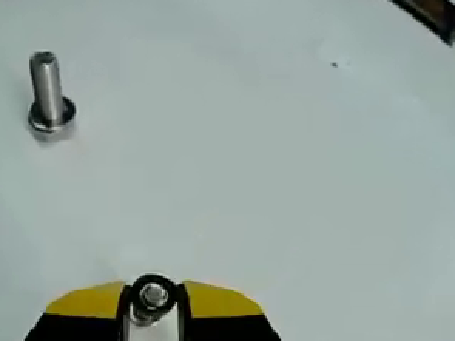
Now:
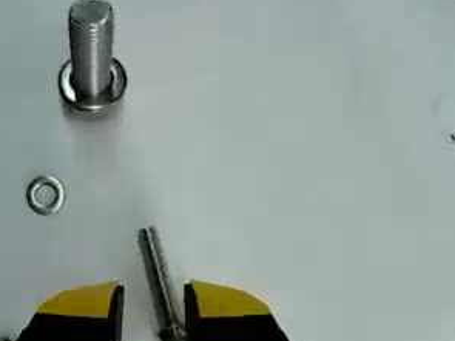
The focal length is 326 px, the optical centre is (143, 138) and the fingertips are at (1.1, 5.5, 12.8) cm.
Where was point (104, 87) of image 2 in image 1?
[61, 112]
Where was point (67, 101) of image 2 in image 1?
[36, 129]
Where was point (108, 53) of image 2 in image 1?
[59, 89]
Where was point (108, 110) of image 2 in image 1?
[67, 131]
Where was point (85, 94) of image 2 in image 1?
[49, 120]
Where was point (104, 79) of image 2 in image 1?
[60, 107]
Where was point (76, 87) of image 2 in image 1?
[41, 116]
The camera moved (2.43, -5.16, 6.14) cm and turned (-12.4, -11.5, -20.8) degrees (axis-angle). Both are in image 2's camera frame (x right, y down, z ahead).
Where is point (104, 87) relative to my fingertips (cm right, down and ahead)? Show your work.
In image 1: (61, 112)
Lens distortion: small
With the camera's turn undone = (61, 112) rotated by (12.4, 11.5, 20.8) degrees = (152, 25)
Parallax in y = 25 - 87 = -62 px
Pixels from centre = 25 - 138 = -113 px
Depth = (focal length · move down - pixels from centre · move ahead) / parallax = (326 · (-5.16) - (-113) · 6.14) / (-62) = (-1682.16 - (-693.82)) / (-62) = -988.34 / (-62) = 15.9 cm
Right of the camera = (x - centre x) · depth / focal length = (104 - 143) · 15.9 / 326 = -1.9 cm
Down from the camera = (y - centre y) · depth / focal length = (87 - 138) · 15.9 / 326 = -2.5 cm
From the fingertips = (right, down, depth) - fingertips = (-1.9, -2.5, 15.9) - (1.1, 5.5, 12.8) = (-3.0, -8.0, 3.1) cm
Would closing now pinch that exact spot? no
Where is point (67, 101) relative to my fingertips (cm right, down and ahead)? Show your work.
In image 1: (36, 129)
Lens distortion: small
With the camera's turn undone = (36, 129) rotated by (12.4, 11.5, 20.8) degrees = (124, 34)
Parallax in y = 34 - 101 = -67 px
Pixels from centre = 34 - 138 = -104 px
Depth = (focal length · move down - pixels from centre · move ahead) / parallax = (326 · (-5.16) - (-104) · 6.14) / (-67) = (-1682.16 - (-638.56)) / (-67) = -1043.6 / (-67) = 15.6 cm
Right of the camera = (x - centre x) · depth / focal length = (67 - 143) · 15.6 / 326 = -3.6 cm
Down from the camera = (y - centre y) · depth / focal length = (101 - 138) · 15.6 / 326 = -1.8 cm
From the fingertips = (right, down, depth) - fingertips = (-3.6, -1.8, 15.6) - (1.1, 5.5, 12.8) = (-4.7, -7.3, 2.8) cm
Would closing now pinch that exact spot? no
